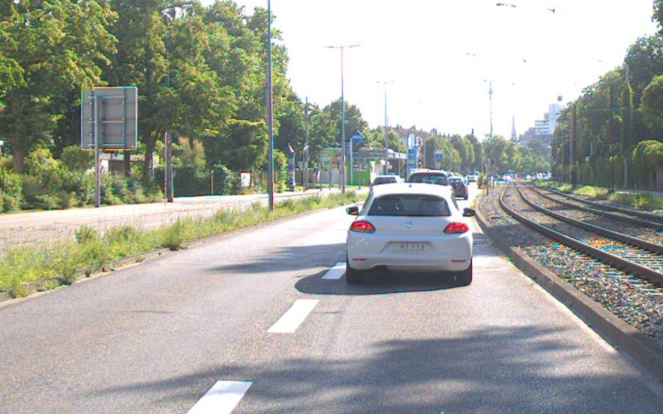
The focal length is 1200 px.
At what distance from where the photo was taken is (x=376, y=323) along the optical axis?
1194cm

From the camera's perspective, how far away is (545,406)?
768cm

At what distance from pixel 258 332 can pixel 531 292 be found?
475 centimetres

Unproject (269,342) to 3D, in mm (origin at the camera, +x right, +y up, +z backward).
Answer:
(-531, -1111, -10567)

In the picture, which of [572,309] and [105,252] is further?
[105,252]

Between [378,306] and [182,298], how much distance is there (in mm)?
2431

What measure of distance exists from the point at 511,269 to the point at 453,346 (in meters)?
8.21

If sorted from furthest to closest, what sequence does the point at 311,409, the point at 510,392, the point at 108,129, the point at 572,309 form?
the point at 108,129 > the point at 572,309 > the point at 510,392 > the point at 311,409

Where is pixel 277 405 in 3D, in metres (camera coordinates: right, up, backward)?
(-0.34, -1.21, -7.79)

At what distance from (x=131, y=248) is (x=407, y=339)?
11.5 m

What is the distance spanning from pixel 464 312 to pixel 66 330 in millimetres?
4084

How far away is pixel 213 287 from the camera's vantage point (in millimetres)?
15689

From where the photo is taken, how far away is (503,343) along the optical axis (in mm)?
10474

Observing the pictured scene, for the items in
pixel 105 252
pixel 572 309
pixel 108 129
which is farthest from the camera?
pixel 108 129

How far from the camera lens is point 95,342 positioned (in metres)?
10.8

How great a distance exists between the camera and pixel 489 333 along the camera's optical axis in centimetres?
1113

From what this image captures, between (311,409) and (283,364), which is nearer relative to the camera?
(311,409)

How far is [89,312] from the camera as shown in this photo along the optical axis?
13.1 m

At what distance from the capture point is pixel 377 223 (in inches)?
632

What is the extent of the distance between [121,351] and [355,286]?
5819 millimetres

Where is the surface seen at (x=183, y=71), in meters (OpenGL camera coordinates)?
(-9.09, 8.01, -75.79)

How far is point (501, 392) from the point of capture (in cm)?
828

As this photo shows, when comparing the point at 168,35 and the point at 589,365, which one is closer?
the point at 589,365
